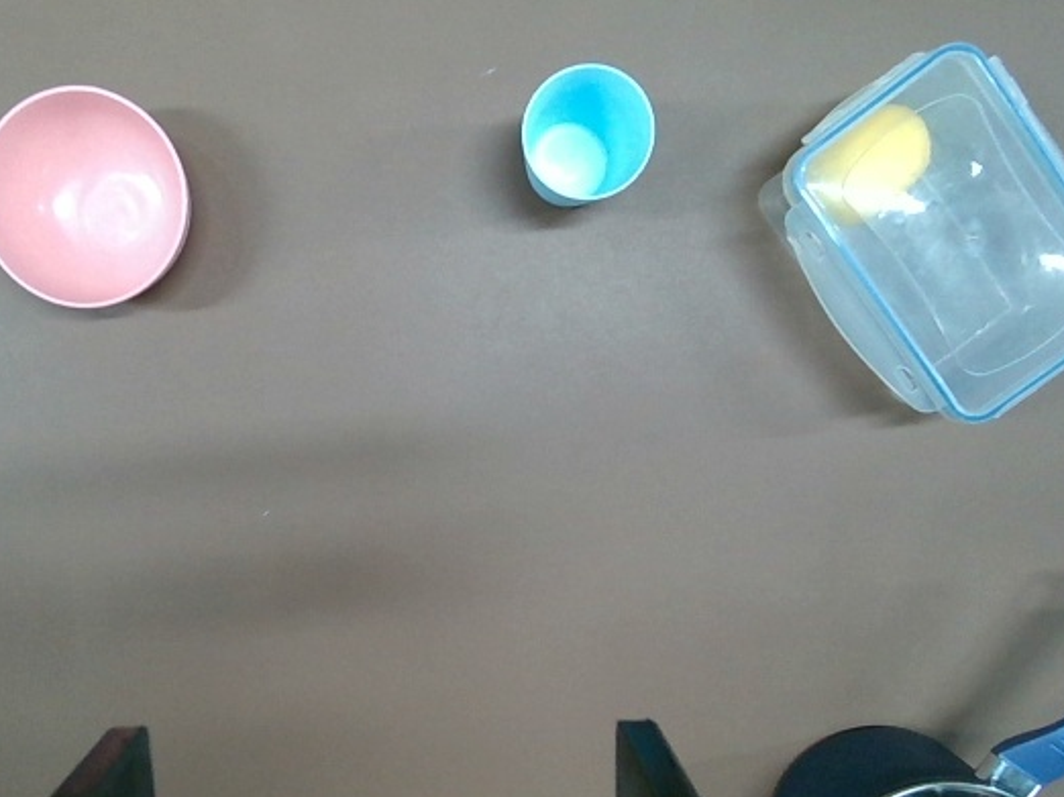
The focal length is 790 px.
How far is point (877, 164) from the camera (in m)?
0.46
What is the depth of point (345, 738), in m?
0.58
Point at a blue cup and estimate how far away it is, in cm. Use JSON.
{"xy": [590, 121], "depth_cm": 51.2}
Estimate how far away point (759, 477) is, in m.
0.55
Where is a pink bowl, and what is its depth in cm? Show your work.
Pixel: (82, 192)
Edge pixels: (7, 272), (155, 123)
Span in pixels = √((155 − 7)² + (272 − 123)²) = 210 px
True span ≈ 13.3 cm
Distance = focal length × true span / span in pixels = 790 × 13.3 / 210 = 50.0 cm
